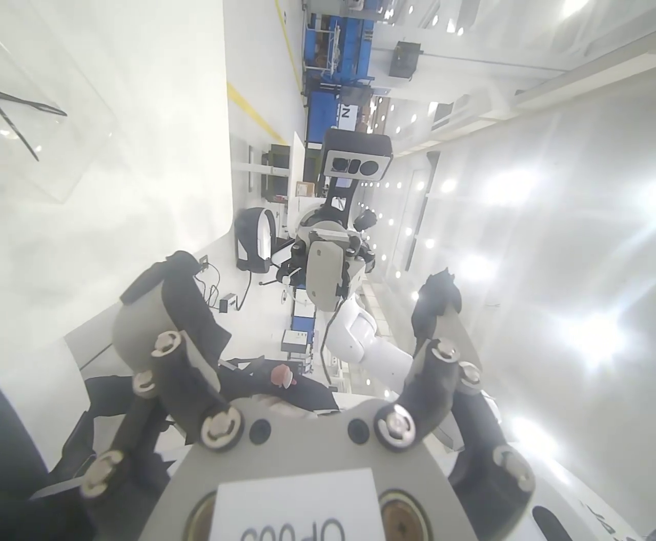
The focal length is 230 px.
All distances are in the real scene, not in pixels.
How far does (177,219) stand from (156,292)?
331 mm

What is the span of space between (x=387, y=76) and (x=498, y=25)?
2.02 meters

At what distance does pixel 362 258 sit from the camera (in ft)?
0.71

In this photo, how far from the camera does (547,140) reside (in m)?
3.91

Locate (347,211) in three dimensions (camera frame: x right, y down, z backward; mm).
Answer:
(41, -74, -296)

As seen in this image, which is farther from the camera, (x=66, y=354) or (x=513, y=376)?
(x=513, y=376)

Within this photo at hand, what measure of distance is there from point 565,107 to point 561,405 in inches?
186.22

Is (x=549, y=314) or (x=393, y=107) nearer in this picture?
(x=549, y=314)

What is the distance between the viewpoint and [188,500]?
4.9 centimetres

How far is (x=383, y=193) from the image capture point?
6.84m

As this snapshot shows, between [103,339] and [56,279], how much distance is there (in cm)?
110.4

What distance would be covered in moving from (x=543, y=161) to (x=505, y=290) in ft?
7.57

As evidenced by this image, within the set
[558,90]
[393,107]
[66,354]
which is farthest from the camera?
[393,107]

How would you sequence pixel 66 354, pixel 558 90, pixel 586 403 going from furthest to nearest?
pixel 558 90
pixel 586 403
pixel 66 354

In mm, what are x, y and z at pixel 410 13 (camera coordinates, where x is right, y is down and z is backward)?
(1896, -5108, -4577)

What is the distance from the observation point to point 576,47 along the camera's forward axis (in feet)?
11.50

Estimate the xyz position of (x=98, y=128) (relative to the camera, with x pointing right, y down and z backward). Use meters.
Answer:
(-0.212, -0.137, -0.223)

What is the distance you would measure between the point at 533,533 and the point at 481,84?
6620mm

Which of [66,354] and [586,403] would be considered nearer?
[66,354]

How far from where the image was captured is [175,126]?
0.34m

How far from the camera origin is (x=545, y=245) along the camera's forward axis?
12.548 feet

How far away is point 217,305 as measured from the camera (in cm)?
215.9

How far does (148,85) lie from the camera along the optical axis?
0.28 meters
